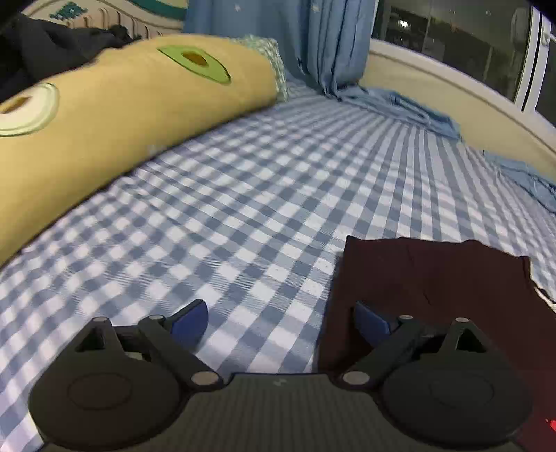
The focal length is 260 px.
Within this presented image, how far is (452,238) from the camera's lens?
0.278 meters

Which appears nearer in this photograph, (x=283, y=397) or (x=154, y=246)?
(x=283, y=397)

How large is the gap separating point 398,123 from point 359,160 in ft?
1.604

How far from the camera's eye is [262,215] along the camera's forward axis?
25.2 centimetres

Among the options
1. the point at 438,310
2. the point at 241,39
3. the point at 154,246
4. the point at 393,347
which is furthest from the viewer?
the point at 241,39

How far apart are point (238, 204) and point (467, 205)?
387 millimetres

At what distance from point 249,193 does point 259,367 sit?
0.188 meters

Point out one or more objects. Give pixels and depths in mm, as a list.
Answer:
- long yellow avocado-print pillow (115, 115): 228 mm
- blue checked bedsheet (244, 195): 272 mm

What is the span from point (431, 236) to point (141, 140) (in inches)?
14.76

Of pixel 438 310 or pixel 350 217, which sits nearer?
pixel 438 310

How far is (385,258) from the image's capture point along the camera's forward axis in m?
0.207

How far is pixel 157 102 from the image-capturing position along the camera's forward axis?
0.910ft

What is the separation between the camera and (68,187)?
194mm

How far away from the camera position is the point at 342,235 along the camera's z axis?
0.248 m

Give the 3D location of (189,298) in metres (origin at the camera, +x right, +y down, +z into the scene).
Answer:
(-0.065, 0.040, 0.169)

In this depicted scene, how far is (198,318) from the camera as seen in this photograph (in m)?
0.132

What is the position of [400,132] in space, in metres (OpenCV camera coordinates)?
(0.340, -0.316, 0.641)

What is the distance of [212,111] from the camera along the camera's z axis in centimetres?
37.6
